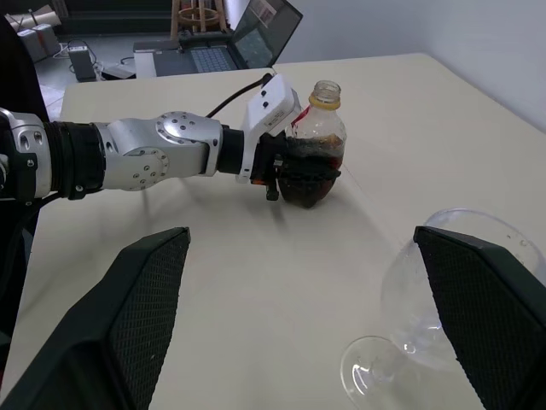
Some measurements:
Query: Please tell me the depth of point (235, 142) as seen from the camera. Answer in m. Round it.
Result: 0.35 metres
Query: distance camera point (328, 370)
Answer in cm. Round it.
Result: 29 centimetres
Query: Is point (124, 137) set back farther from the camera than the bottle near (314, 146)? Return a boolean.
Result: false
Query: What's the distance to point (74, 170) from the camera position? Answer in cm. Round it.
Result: 29 centimetres
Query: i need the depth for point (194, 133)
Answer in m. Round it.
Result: 0.33 metres
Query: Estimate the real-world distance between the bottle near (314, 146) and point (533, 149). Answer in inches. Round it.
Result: 17 inches
